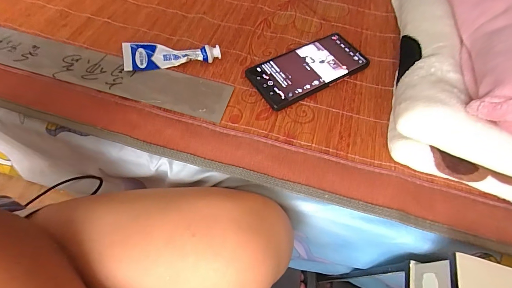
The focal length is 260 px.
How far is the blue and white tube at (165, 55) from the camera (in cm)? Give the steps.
Opposite edges: (122, 56), (221, 56)
Physical size across the view ≈ 13.3 cm
Size in the image = 221 − 122 = 99 px
Distance from the camera = focal length × physical size / size in the image = 260 × 13.3 / 99 = 34.9 cm
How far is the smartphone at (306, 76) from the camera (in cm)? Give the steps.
Opposite edges: (258, 92), (355, 48)
Physical size across the view ≈ 14.7 cm
Size in the image = √((355 − 258)² + (92 − 48)²) = 107 px
Distance from the camera = focal length × physical size / size in the image = 260 × 14.7 / 107 = 35.7 cm
